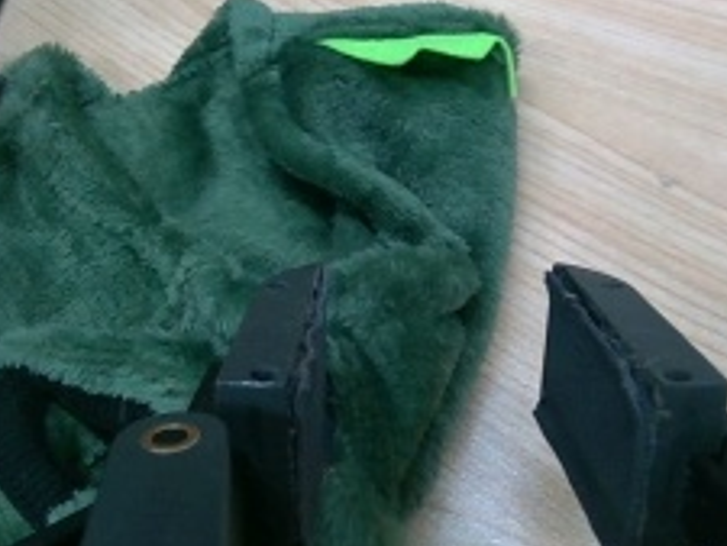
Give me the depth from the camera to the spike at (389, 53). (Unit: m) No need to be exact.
0.15 m
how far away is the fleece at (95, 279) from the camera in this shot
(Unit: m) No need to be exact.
0.15 m
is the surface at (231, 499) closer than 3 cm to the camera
Nope
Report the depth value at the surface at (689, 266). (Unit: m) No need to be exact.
0.15 m
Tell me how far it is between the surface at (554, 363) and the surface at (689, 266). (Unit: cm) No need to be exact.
6 cm
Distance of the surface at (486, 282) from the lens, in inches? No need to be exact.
6 in
